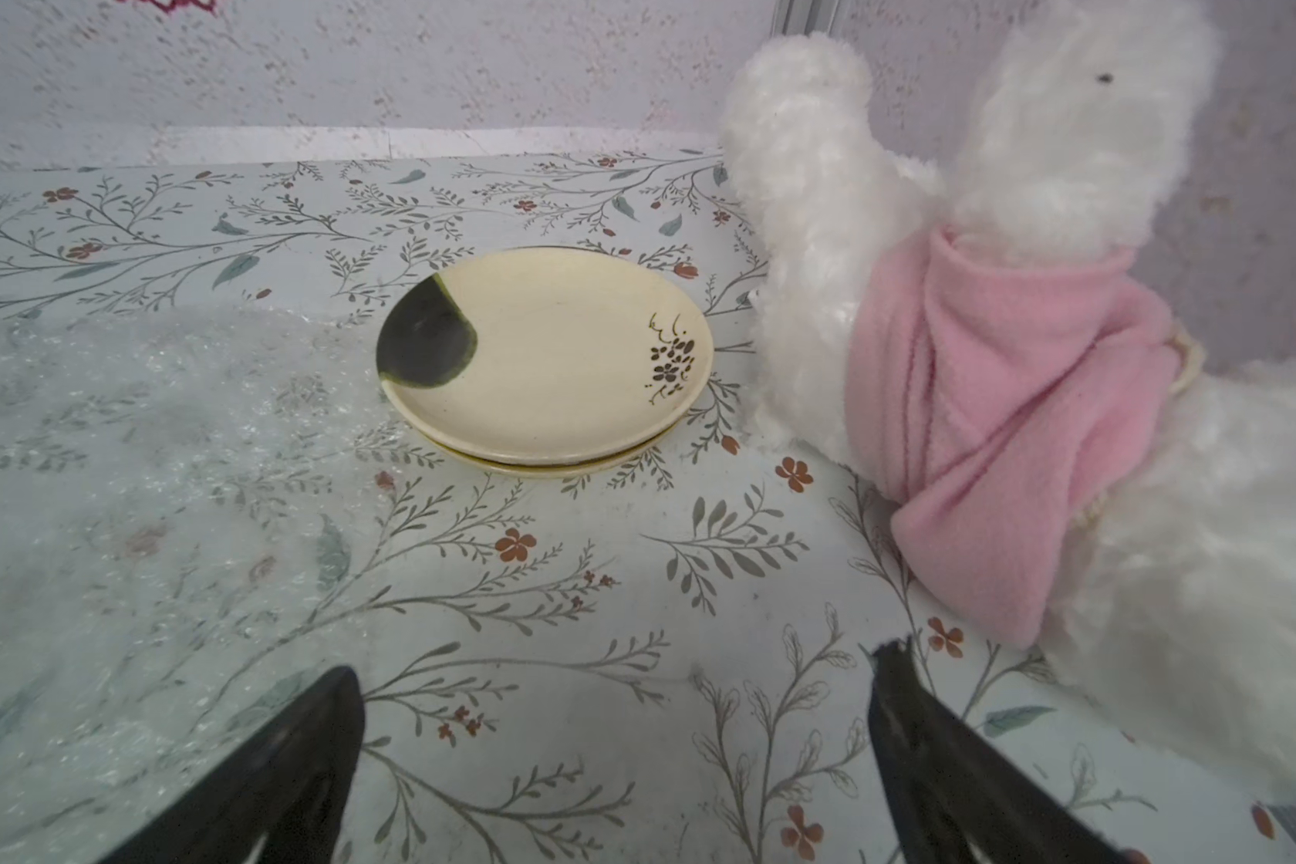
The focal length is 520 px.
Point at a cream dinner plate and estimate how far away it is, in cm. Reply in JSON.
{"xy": [545, 355], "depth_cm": 27.4}
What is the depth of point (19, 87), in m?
0.362
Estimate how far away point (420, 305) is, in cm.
25.7
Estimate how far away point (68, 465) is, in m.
0.215
